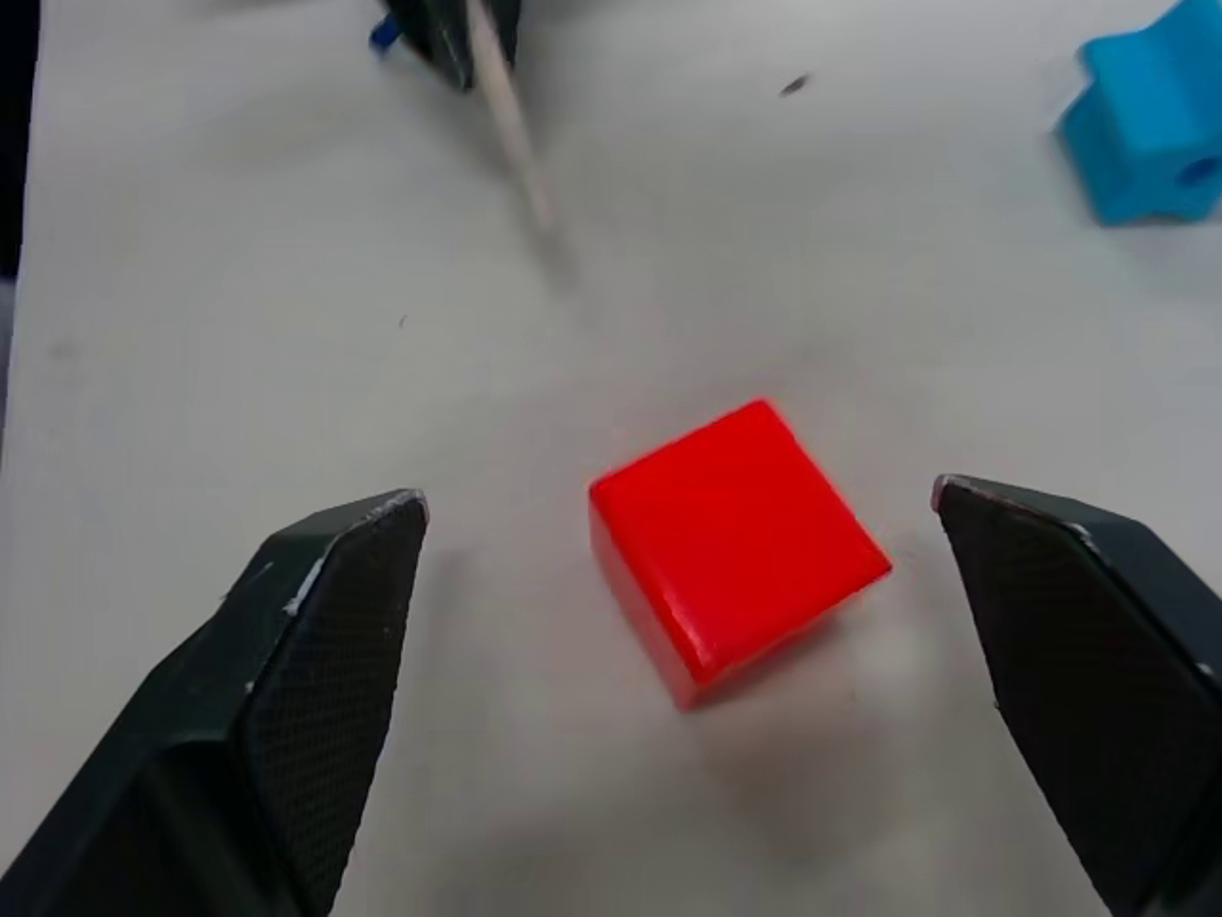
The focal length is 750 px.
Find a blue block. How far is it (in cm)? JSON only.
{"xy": [1142, 132], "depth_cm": 13.7}
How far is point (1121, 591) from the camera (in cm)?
6.6
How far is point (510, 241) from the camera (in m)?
0.147
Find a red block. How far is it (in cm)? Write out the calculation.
Position in the image: (728, 543)
Opposite edges: (661, 450), (787, 639)
Size in pixels = √((787 − 661)² + (639 − 450)²) = 227 px
Real size ≈ 3.0 cm
Depth = focal length × real size / size in pixels = 750 × 3.0 / 227 = 9.9 cm
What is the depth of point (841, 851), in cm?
9.7
